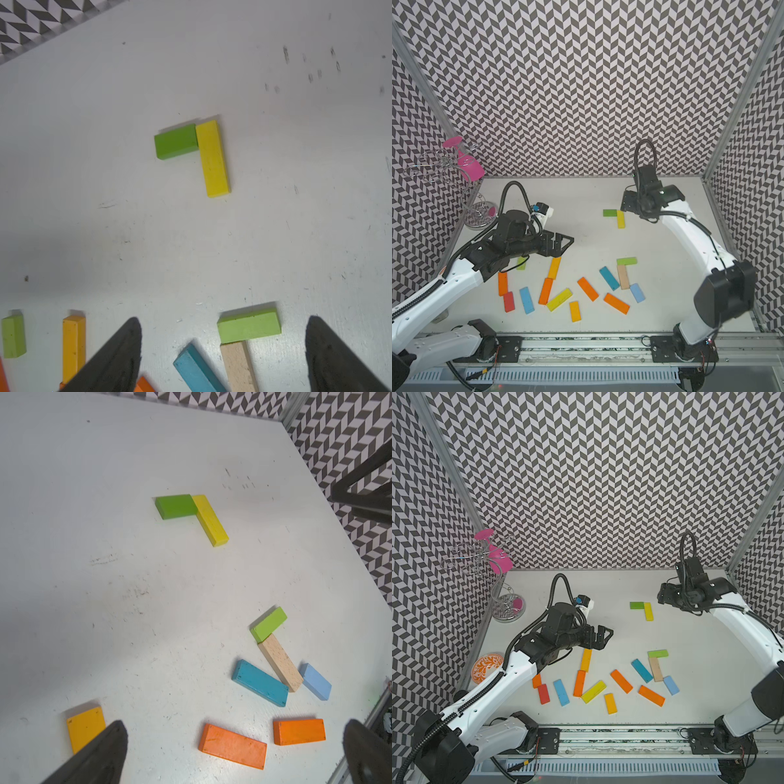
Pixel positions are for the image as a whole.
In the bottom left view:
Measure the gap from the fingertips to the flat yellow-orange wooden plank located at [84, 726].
It measures 19.3 cm.
